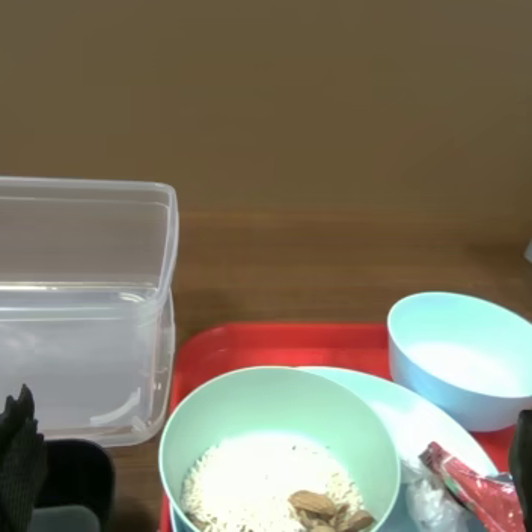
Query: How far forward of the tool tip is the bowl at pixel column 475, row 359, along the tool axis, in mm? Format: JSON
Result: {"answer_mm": 250}
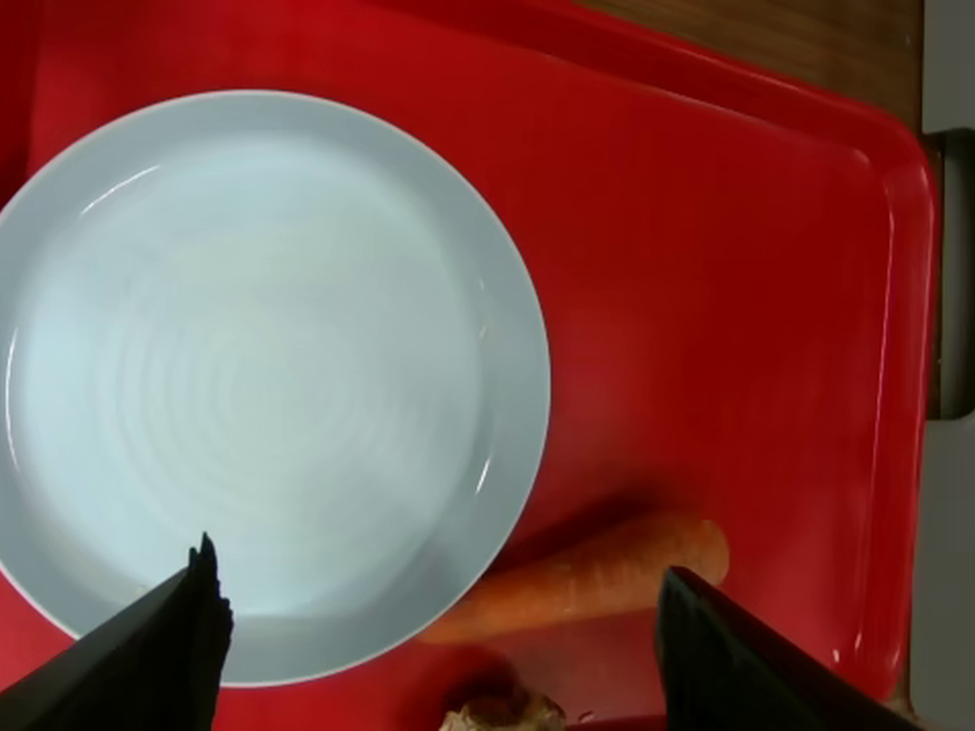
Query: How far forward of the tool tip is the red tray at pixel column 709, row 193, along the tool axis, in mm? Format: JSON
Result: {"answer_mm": 225}
